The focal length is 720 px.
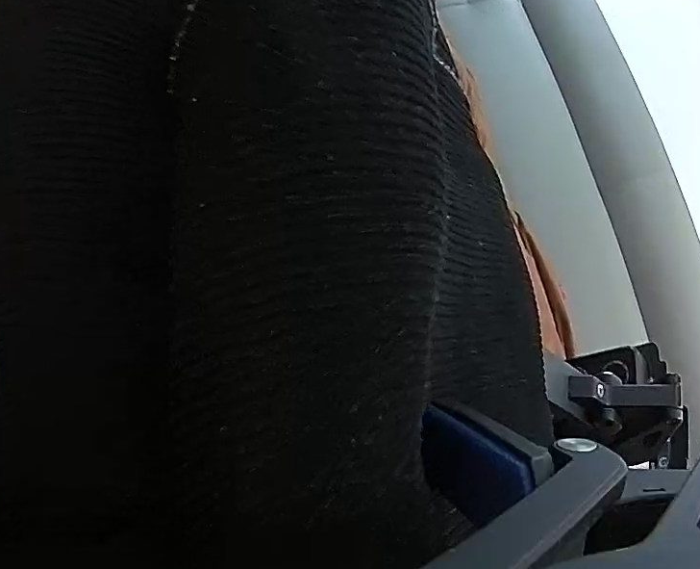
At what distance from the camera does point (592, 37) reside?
1840 mm

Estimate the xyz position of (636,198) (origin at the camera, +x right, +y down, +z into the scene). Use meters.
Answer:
(0.716, -0.195, 1.690)

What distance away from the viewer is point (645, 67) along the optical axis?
187.5 centimetres

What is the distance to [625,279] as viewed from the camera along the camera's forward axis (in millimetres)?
1637

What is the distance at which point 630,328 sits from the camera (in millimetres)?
1607

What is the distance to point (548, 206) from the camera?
1.66 meters

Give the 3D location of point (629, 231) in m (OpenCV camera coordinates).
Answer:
(0.687, -0.115, 1.673)

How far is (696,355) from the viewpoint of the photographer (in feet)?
5.26

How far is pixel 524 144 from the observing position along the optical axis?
1.71 metres

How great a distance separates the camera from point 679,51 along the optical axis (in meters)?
1.85

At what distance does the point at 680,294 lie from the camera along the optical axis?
1.64 m
